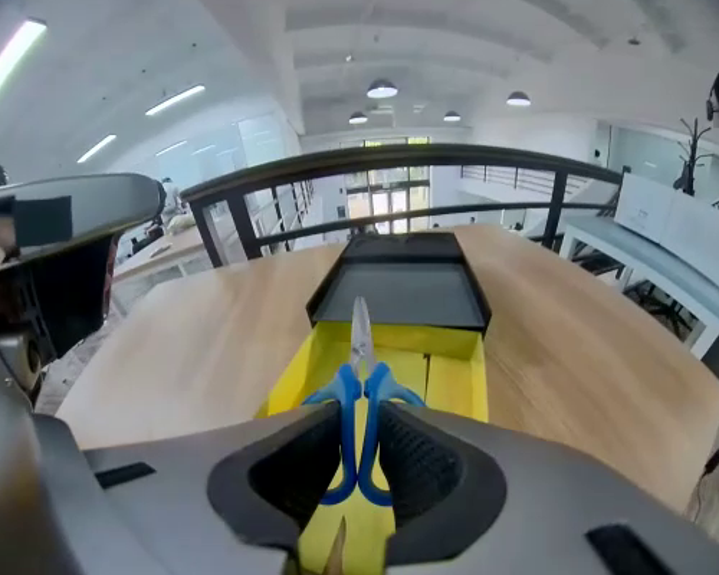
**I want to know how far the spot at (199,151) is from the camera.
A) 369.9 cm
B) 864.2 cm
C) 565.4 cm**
A

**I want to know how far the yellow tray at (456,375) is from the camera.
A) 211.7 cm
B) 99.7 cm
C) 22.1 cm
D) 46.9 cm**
C

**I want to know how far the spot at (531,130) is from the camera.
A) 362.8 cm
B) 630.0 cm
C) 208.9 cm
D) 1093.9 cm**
A

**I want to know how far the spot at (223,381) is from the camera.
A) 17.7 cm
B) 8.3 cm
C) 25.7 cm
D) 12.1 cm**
C

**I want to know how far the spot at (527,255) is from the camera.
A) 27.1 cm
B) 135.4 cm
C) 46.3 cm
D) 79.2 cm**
C

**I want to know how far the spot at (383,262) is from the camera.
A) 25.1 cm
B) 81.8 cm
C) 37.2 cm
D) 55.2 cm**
C

